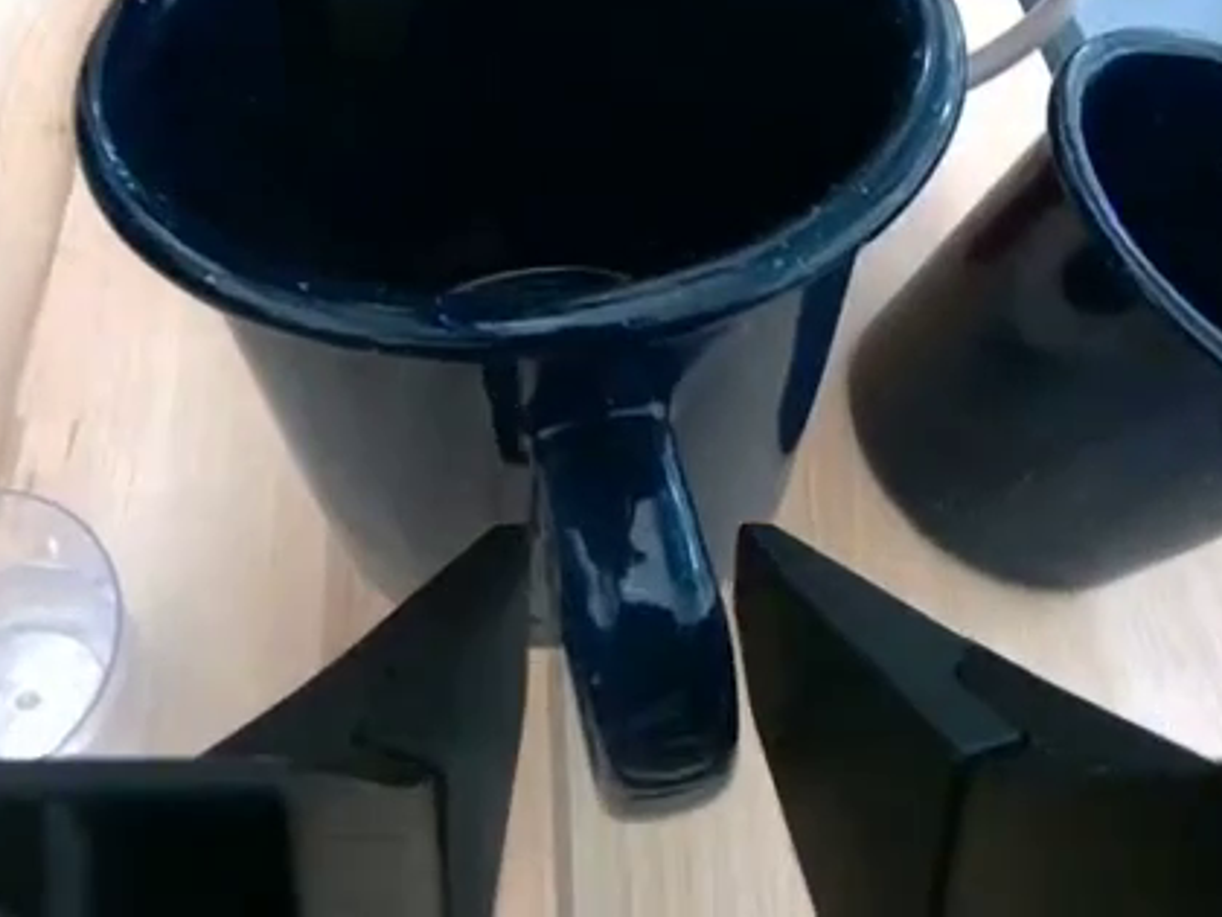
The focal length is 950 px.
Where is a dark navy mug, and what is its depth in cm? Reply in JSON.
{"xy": [516, 141], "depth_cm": 17.1}
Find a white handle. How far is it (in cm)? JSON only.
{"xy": [1051, 13], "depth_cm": 21.3}
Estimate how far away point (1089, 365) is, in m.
0.176
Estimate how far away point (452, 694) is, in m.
0.066
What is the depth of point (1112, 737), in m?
0.061
